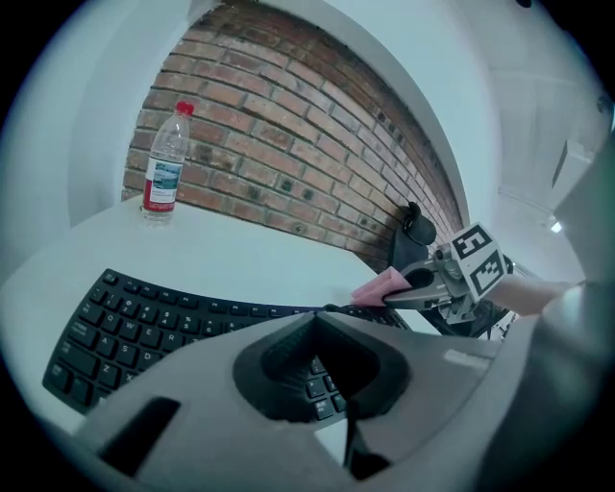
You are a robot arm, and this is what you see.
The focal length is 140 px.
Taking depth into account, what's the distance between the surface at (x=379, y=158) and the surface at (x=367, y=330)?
~63.6 centimetres
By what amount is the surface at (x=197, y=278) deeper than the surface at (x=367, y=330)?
~9.5 centimetres
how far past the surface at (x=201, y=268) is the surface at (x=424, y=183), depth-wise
~48.9 centimetres
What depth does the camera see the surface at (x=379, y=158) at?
~50.3 centimetres
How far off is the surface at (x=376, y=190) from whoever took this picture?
~56.9 centimetres
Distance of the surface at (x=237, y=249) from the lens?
~27.5 centimetres
